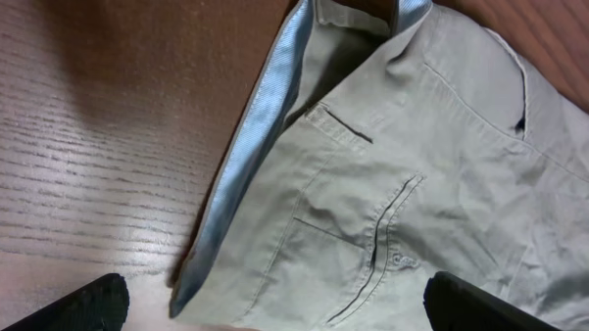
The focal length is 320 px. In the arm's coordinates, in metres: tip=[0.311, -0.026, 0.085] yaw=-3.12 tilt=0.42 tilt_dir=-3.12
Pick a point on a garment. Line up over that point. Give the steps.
Garment: pixel (419, 179)
Spot straight below the gripper: (203, 163)
Error right in the image ≈ 0.154 m
Error up in the image ≈ -0.033 m
Image right, in the arm's axes = (cos(yaw), sin(yaw)) = (cos(-3.12), sin(-3.12)) = (-1.000, -0.022)
Image up, in the arm's axes = (-sin(yaw), cos(yaw)) = (0.022, -1.000)
Move = error right × image right + error up × image up = 0.154 × (-1.000, -0.022) + (-0.033) × (0.022, -1.000) = (-0.155, 0.030) m
Target = tip + move = (0.311, -0.026) + (-0.155, 0.030) = (0.156, 0.004) m
Length of the move = √((-0.155)² + 0.030²) = 0.158 m
Lined up before moving (within 0.02 m)? 0.158 ≥ 0.02, so no
